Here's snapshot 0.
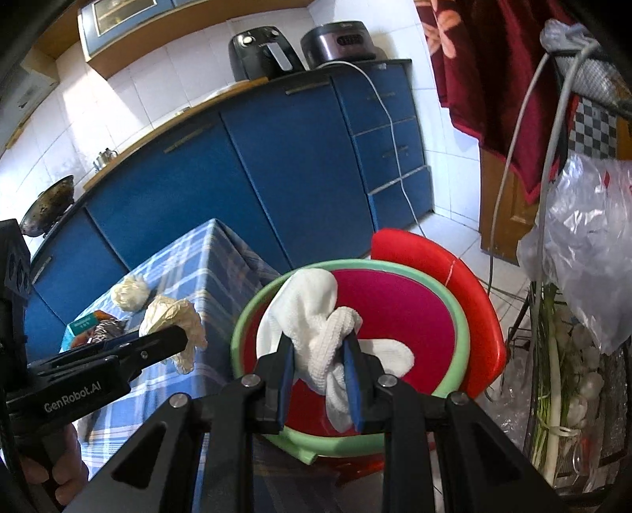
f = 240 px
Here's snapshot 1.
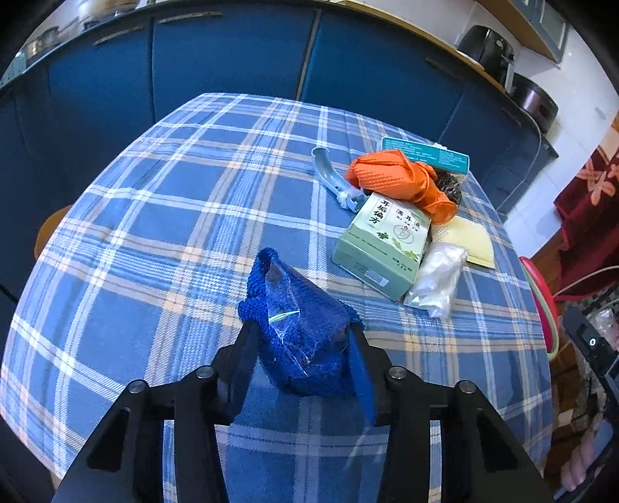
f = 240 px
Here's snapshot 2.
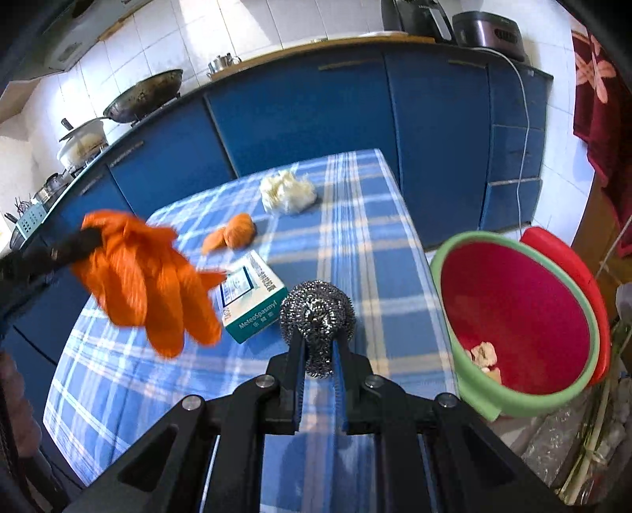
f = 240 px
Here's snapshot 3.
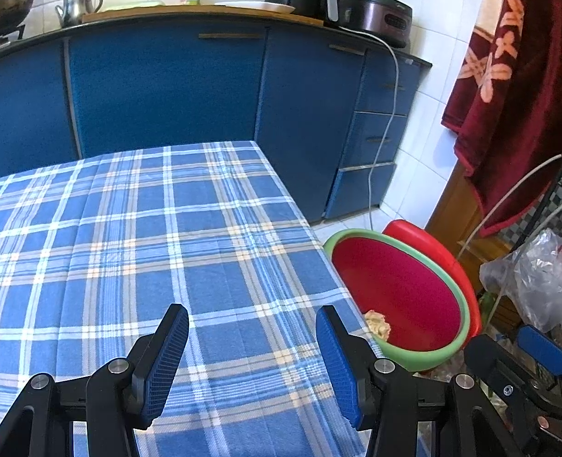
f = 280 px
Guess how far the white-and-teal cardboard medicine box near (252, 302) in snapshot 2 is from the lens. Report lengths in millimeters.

158

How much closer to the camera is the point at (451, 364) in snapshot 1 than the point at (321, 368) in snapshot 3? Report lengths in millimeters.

66

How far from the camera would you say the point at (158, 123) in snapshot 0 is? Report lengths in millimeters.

764

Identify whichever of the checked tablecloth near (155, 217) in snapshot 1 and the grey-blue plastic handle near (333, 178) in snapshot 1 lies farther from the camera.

grey-blue plastic handle

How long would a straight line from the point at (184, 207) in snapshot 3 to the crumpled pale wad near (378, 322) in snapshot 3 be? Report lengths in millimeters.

415

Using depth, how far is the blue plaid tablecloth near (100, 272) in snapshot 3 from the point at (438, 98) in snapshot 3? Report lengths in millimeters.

1270

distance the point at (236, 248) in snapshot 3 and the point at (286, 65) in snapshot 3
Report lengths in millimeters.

599

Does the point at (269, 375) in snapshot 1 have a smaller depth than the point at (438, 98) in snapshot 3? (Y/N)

Y.

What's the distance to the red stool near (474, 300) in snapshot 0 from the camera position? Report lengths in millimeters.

217

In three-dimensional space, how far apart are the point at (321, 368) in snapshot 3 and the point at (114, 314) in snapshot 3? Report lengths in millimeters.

181

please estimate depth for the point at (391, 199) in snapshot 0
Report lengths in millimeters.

951

